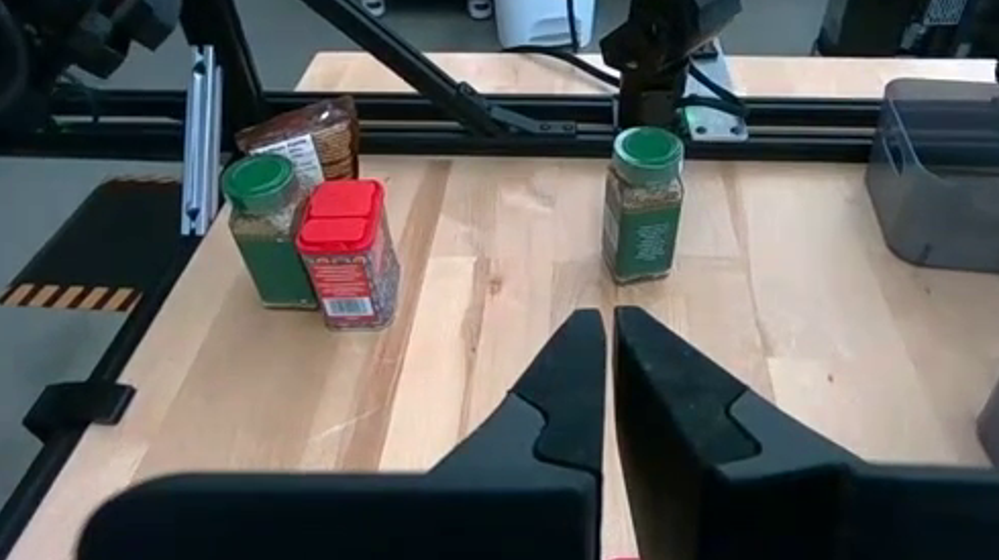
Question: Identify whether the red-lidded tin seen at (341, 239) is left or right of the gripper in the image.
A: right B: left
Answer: B

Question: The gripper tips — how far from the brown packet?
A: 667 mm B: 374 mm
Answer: B

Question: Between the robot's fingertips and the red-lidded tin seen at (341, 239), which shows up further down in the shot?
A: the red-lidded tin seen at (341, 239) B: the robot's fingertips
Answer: B

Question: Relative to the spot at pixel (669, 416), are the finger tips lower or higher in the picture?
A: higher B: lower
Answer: A

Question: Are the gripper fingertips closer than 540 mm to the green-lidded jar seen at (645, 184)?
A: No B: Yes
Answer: B

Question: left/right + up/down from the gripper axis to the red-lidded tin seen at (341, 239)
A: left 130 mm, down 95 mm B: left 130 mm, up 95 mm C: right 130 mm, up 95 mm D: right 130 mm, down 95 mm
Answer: A

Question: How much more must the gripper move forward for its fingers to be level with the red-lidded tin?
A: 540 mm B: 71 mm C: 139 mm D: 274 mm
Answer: D

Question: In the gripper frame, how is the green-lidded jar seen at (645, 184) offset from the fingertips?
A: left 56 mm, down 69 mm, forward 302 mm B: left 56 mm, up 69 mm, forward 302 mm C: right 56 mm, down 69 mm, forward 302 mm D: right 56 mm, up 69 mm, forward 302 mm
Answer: C

